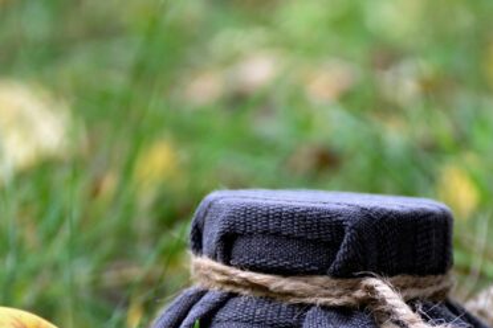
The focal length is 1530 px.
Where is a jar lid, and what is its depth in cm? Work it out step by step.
Pixel: (308, 251)
Endpoints: (157, 320), (451, 257)
Size in the image = sqrt((451 - 157)^2 + (320 - 257)^2) = 301 px
Real size ≈ 9.2 cm
Distance = focal length * real size / size in the image = 1530 * 9.2 / 301 = 46.8 cm
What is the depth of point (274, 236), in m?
0.47
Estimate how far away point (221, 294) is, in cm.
48.2
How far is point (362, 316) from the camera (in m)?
0.47
